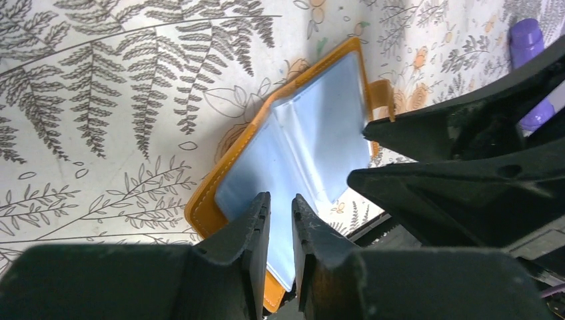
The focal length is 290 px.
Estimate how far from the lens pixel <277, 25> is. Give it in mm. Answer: Around 151 millimeters.
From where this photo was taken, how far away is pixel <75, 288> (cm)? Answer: Around 3.1 centimeters.
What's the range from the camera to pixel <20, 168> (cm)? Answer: Around 10.5 centimeters.
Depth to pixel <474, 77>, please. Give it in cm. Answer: Around 33.3 centimeters.
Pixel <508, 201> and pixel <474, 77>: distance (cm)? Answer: Around 26.2 centimeters.
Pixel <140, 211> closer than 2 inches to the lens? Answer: No.
